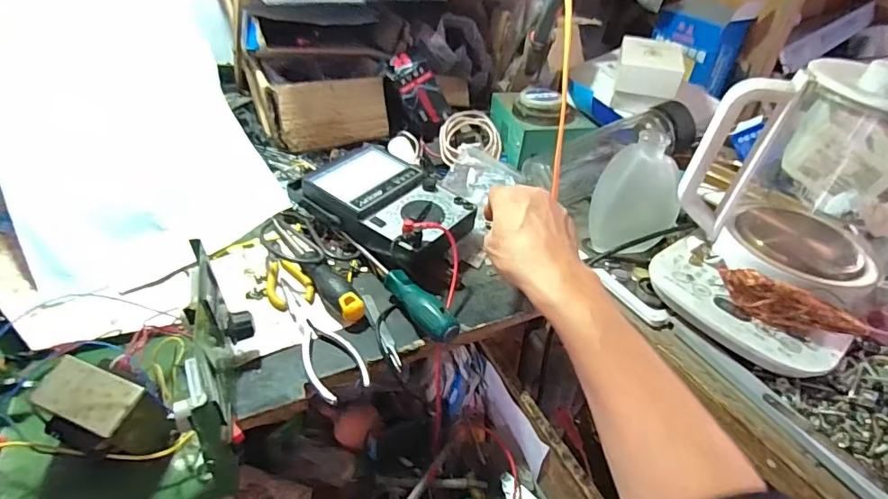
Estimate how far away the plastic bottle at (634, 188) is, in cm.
56.1
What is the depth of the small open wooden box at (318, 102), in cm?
71.2
